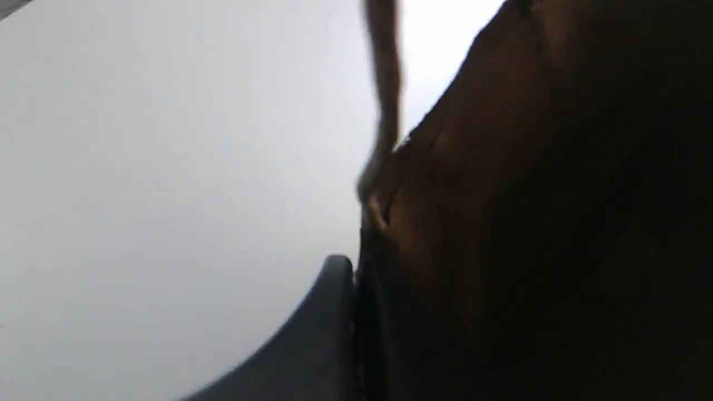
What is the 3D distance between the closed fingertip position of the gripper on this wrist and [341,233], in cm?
25.7

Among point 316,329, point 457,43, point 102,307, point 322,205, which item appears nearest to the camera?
point 316,329

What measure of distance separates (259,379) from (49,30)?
1.315 feet

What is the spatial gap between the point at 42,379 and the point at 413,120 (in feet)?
1.037

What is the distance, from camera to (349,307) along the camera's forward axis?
0.096 m

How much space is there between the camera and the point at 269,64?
1.341 ft

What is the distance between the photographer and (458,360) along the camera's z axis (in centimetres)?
7.2

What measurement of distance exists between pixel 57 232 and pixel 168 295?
0.274ft

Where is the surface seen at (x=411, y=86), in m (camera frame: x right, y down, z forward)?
(0.052, -0.073, 0.432)

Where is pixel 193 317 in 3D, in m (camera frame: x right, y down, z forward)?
(-0.105, 0.098, 0.336)

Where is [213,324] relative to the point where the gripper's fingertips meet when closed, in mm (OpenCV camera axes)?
(-94, 73, 216)

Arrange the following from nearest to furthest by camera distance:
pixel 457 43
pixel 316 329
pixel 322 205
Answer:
1. pixel 316 329
2. pixel 322 205
3. pixel 457 43

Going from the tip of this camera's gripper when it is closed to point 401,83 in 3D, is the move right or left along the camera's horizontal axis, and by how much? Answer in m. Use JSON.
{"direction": "right", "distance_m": 0.042}

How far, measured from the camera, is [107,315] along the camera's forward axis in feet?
1.069

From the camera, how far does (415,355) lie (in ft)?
0.242

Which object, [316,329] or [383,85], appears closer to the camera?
[316,329]

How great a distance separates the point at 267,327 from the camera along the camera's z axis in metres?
0.345

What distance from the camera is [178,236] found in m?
0.351

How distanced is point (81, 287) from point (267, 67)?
0.681ft

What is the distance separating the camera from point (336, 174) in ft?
1.284

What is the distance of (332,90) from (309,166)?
0.230ft

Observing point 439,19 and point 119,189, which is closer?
point 119,189

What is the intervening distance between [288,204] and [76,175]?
14.7 cm

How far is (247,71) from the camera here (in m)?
0.402

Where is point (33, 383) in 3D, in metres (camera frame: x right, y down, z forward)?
(-0.192, 0.128, 0.305)

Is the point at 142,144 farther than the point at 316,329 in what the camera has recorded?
Yes

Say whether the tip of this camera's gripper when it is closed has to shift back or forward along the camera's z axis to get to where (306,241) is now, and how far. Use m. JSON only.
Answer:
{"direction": "forward", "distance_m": 0.248}
